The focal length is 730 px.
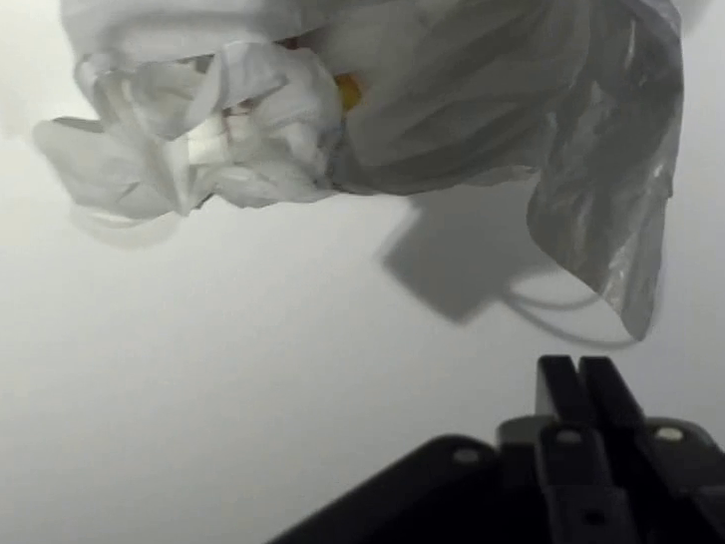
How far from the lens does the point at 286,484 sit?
0.686 meters

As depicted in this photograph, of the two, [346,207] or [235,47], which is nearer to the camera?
[235,47]

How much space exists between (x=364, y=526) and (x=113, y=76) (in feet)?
1.412

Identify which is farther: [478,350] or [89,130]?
[478,350]

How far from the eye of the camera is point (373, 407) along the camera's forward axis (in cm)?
66.1

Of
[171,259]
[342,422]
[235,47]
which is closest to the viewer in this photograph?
[235,47]

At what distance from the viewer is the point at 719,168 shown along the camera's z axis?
0.580 m

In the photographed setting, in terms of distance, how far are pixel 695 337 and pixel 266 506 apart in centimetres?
43.4

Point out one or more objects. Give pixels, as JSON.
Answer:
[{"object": "bag", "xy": [455, 82]}]

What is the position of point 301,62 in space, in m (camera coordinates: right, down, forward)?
(-0.037, -0.130, 0.471)

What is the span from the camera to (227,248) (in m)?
0.565

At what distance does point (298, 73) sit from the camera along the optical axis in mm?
464

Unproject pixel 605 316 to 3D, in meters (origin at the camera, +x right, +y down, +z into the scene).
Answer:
(0.228, 0.042, 0.664)

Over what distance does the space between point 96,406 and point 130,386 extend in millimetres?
31

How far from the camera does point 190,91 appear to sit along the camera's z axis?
18.68 inches

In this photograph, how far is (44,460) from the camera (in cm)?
62.1

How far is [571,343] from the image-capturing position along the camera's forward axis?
2.207 feet

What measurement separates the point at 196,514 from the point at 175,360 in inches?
6.70
